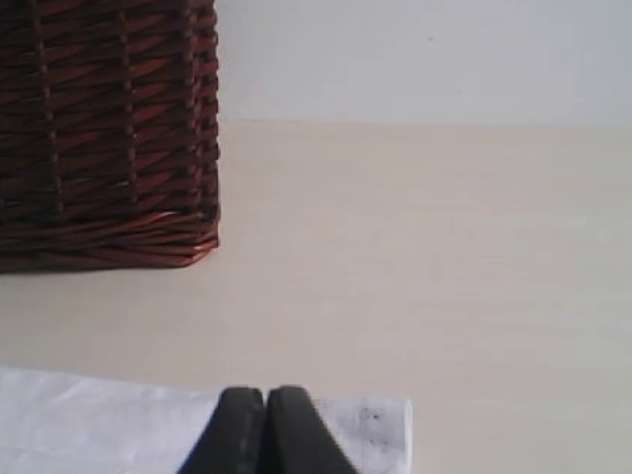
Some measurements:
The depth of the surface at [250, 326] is 16.8 inches.
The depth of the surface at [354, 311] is 17.5 inches.
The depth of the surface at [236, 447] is 3.7 inches.
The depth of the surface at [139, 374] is 15.3 inches.
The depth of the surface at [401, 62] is 25.6 inches.
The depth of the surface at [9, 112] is 15.9 inches.
